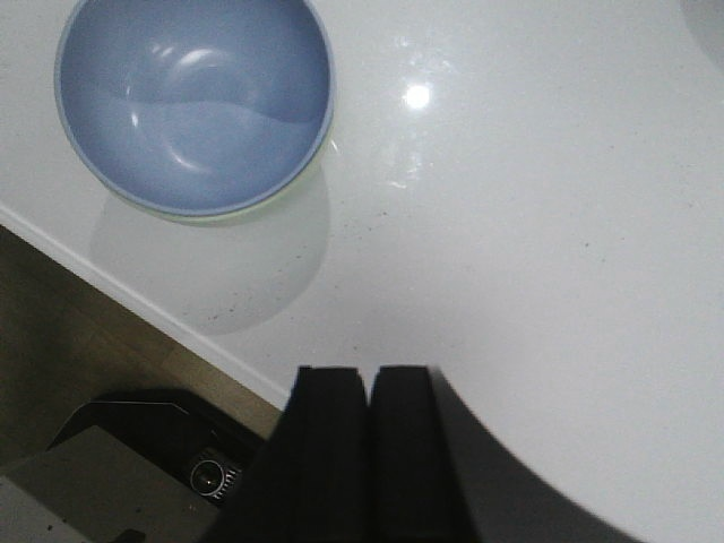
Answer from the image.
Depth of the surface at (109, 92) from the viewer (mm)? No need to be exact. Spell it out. three hundred six millimetres
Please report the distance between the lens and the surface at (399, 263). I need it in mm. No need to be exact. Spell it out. three hundred twenty-five millimetres
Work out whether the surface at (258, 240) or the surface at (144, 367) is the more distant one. the surface at (144, 367)
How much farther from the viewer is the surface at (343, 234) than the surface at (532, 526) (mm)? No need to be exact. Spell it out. two hundred sixty-one millimetres
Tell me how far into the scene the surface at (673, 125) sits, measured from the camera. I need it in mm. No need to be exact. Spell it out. three hundred fifty millimetres
